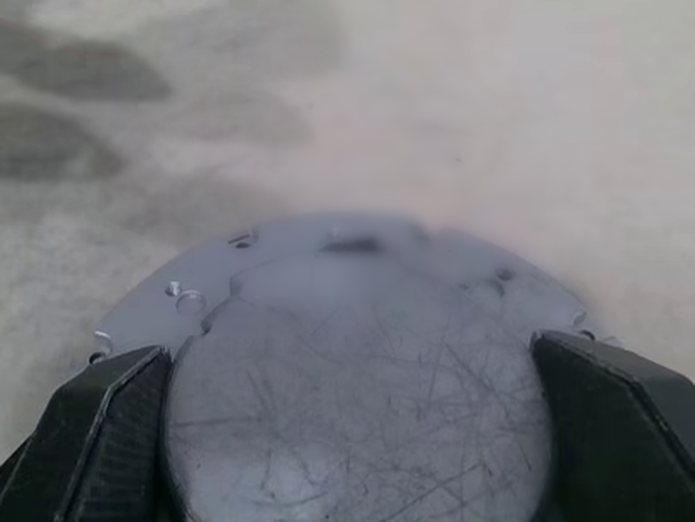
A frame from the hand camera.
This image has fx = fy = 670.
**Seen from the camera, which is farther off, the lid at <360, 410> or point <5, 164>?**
point <5, 164>

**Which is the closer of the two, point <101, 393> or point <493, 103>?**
point <101, 393>

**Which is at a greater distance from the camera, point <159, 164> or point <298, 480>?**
point <159, 164>

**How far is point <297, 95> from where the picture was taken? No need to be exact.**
227 mm

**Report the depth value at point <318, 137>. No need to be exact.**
213 mm

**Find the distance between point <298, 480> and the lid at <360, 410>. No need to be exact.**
14 mm

